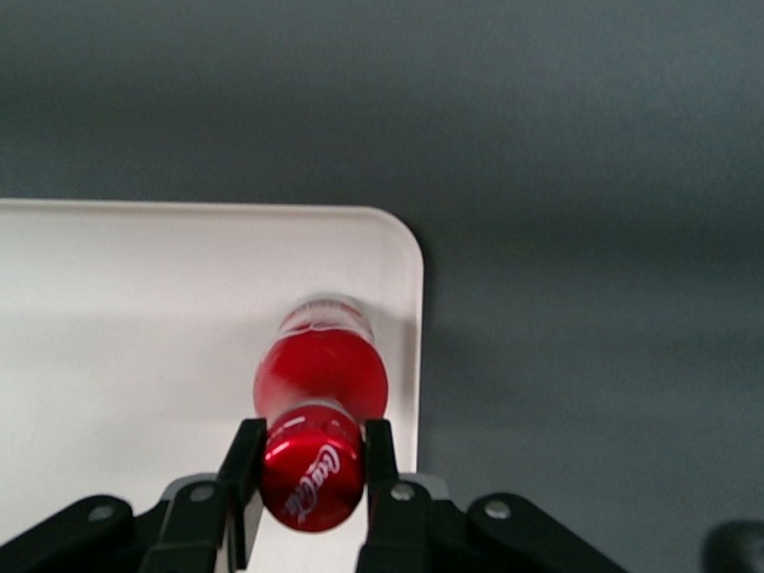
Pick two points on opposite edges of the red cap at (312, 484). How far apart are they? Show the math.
Physical span ≈ 2.9 cm
Endpoints: (312, 402), (312, 530)
Span in pixels = 530 - 402 = 128 px
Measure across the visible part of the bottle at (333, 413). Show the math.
Physical span ≈ 4.1 cm
Endpoints: (257, 413), (382, 413)
Span in pixels = 382 - 257 = 125 px
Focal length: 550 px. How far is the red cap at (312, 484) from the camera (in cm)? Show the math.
Distance = focal length · physical span / span in pixels = 550 · 2.9 / 128 = 12.5 cm
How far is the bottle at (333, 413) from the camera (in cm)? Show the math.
Distance = focal length · physical span / span in pixels = 550 · 4.1 / 125 = 18.0 cm
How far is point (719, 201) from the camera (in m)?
0.31
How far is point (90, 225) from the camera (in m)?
0.32
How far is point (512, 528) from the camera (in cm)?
9.5
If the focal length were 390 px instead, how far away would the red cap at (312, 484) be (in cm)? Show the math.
Distance = focal length · physical span / span in pixels = 390 · 2.9 / 128 = 8.8 cm
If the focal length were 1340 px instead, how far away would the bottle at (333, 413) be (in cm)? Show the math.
Distance = focal length · physical span / span in pixels = 1340 · 4.1 / 125 = 44.0 cm
